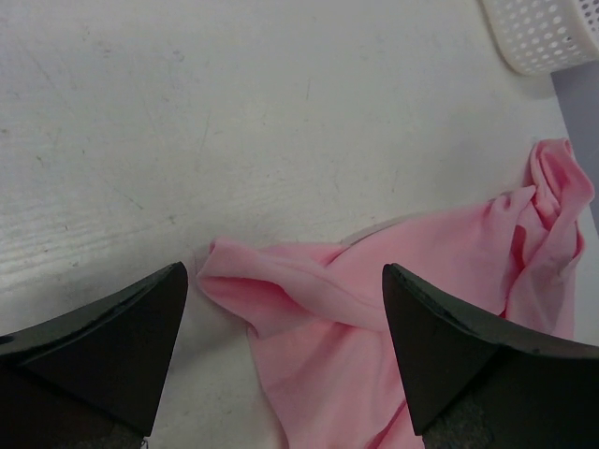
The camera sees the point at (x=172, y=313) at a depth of 13 centimetres.
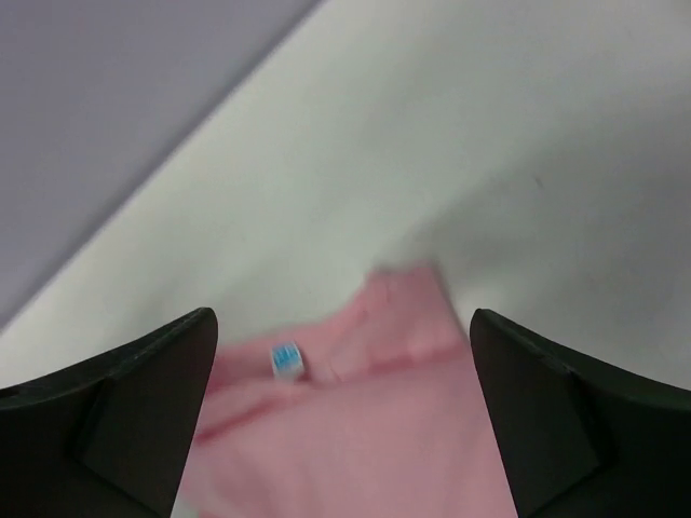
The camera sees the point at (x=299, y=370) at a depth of 29 centimetres.
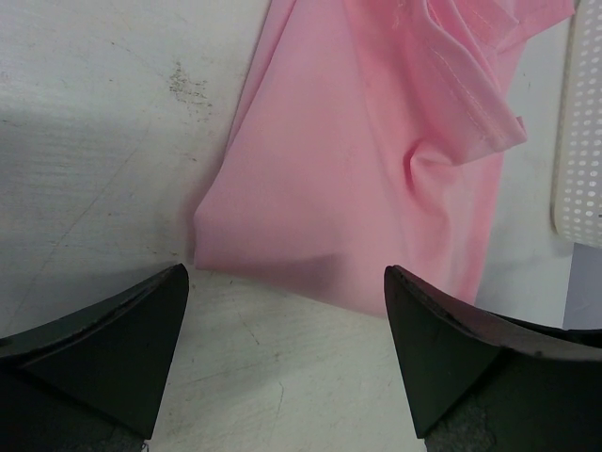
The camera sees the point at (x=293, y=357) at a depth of 20 centimetres.
